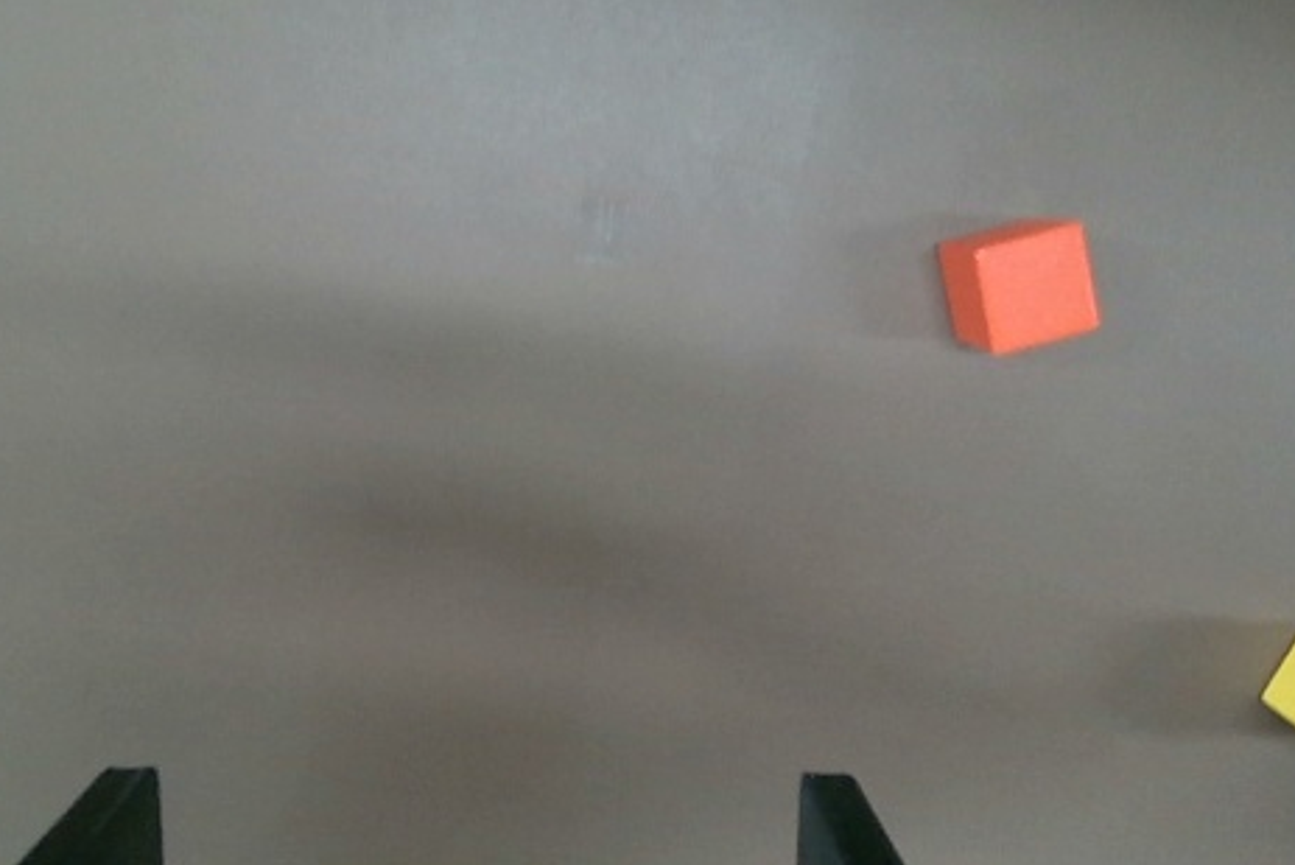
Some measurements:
Q1. Edge to edge, how wide is the orange cube near (1022, 286)? Tell me briefly.
A1. I'd say 0.064 meters.

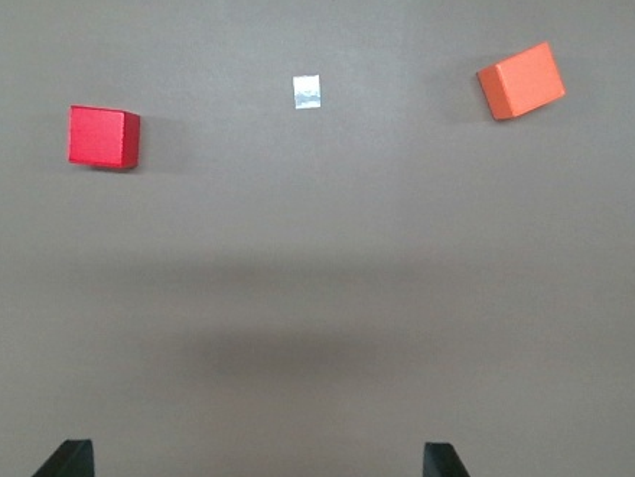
Q2. Edge to edge, how wide is the red cube near (103, 136)? Tell me briefly.
A2. I'd say 0.062 meters.

